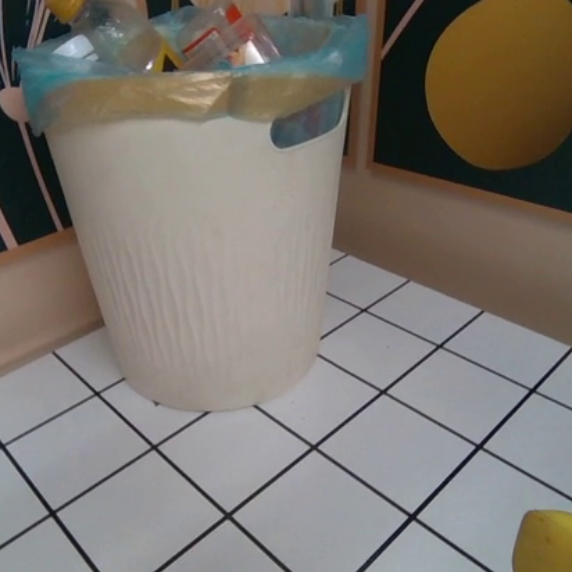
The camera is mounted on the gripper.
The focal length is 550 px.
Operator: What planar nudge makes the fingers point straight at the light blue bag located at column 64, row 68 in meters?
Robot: 0.118 m left and 0.071 m up should do it.
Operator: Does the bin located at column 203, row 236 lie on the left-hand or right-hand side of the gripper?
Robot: That's left.
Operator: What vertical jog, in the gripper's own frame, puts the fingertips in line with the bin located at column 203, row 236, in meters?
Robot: The up/down offset of the bin located at column 203, row 236 from the tool axis, in the gripper frame, is 0.039 m down.
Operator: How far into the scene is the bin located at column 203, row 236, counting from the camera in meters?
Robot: The depth is 0.394 m.
